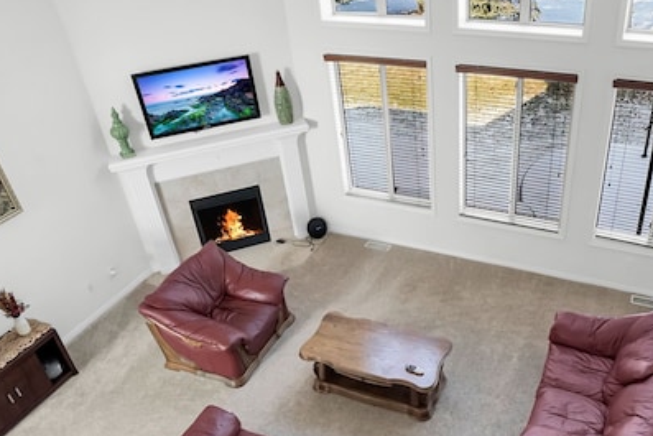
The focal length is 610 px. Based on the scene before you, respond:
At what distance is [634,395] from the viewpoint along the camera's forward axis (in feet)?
13.1

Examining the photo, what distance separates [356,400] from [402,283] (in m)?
1.71

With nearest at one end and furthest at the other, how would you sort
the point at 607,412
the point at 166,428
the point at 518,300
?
1. the point at 607,412
2. the point at 166,428
3. the point at 518,300

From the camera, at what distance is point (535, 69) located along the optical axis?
5477 mm

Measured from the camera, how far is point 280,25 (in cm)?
629

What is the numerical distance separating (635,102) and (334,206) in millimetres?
3366

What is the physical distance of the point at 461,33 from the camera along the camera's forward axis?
5613 mm

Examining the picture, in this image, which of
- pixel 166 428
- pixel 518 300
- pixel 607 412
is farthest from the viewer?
pixel 518 300

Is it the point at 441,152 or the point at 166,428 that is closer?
the point at 166,428

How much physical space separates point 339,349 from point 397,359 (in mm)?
494

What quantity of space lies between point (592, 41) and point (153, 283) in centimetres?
512

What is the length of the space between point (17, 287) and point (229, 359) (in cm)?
227

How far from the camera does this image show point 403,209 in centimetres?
693

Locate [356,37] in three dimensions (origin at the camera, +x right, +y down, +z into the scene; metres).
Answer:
(0.28, -1.76, 6.10)

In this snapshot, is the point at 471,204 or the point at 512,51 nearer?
the point at 512,51

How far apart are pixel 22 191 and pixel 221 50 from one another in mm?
2393

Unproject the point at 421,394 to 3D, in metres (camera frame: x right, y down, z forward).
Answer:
(0.77, 1.42, 4.91)

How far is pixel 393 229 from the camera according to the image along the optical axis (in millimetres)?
7155

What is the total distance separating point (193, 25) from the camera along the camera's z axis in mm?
6154

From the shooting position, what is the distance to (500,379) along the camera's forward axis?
17.4 feet

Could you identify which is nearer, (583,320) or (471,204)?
(583,320)

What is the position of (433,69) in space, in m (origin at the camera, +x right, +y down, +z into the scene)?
(1.01, -1.39, 5.92)

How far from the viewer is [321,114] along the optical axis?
266 inches
